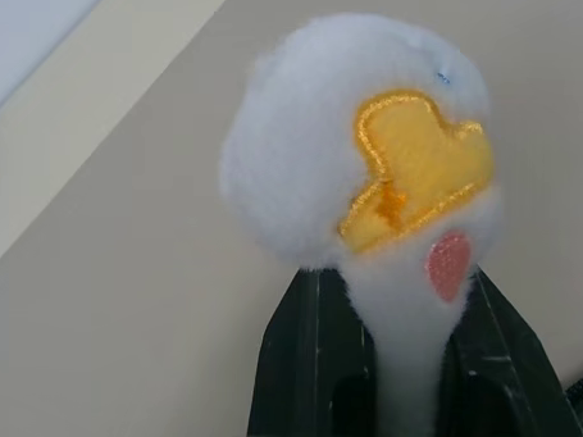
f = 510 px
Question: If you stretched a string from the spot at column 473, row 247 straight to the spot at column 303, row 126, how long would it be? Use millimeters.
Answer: 28 mm

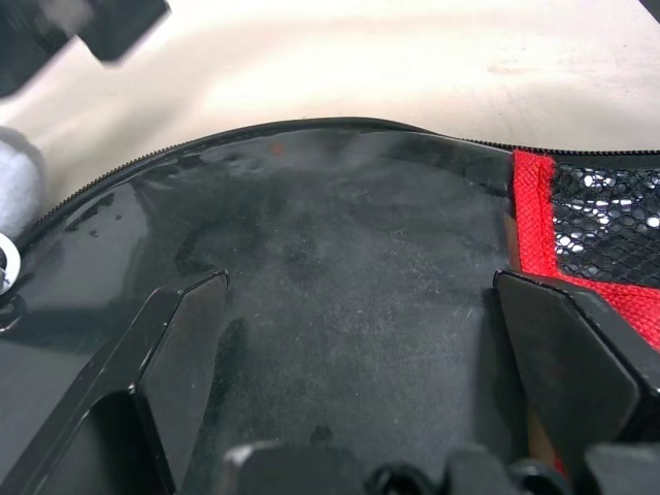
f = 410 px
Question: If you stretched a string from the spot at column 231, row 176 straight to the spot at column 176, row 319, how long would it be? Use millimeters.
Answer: 84 mm

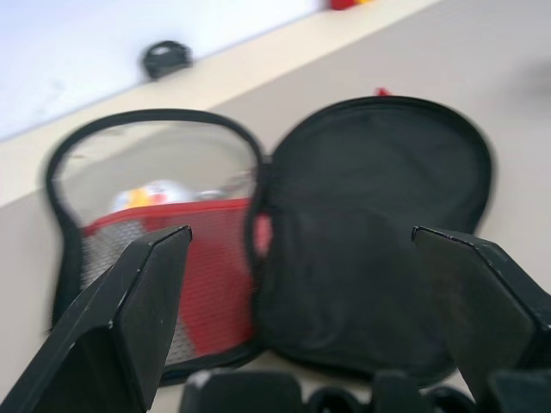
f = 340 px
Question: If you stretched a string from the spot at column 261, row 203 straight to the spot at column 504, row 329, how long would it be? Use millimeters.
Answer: 213 mm

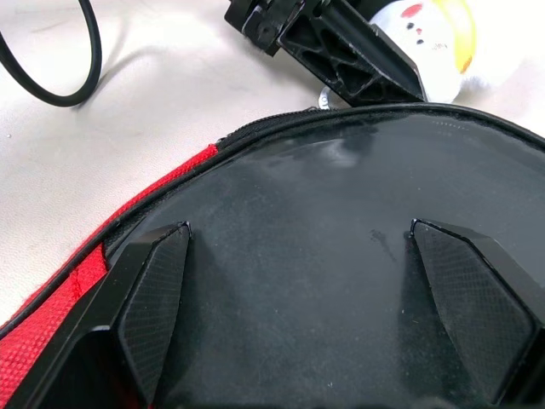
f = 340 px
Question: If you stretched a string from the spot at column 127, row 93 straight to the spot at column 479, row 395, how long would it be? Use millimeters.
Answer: 180 mm

